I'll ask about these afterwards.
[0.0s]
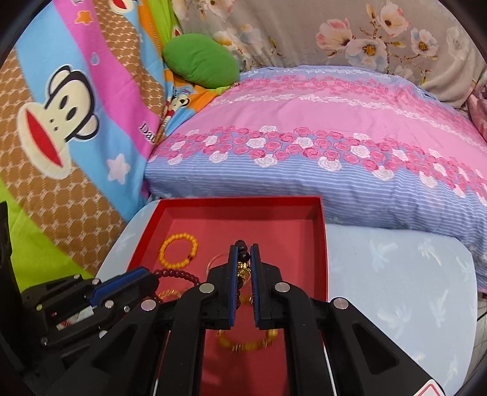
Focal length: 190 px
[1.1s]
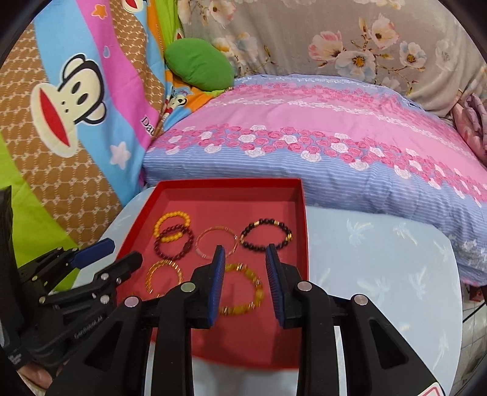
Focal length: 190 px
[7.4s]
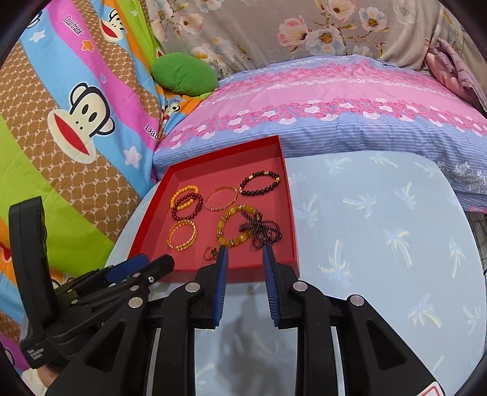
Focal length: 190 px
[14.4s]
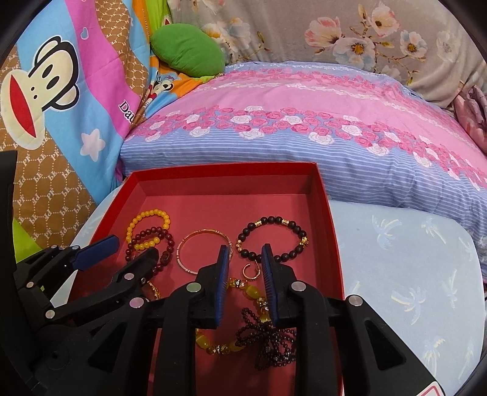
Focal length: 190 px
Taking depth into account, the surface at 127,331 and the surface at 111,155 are 371 millimeters apart.
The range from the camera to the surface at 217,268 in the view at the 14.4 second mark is 97 millimeters.
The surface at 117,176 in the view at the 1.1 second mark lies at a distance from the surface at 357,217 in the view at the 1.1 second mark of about 463 millimeters.
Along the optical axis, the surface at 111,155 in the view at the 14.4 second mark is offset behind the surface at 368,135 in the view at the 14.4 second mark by 50 millimeters.
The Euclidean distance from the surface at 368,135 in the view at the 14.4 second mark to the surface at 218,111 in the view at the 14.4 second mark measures 289 millimeters.
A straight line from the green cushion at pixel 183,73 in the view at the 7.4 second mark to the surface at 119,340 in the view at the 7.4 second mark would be 937 millimeters long.
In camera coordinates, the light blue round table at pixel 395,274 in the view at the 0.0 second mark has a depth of 168 millimeters.
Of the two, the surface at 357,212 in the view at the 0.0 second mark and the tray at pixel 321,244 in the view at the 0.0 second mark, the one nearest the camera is the tray at pixel 321,244 in the view at the 0.0 second mark.
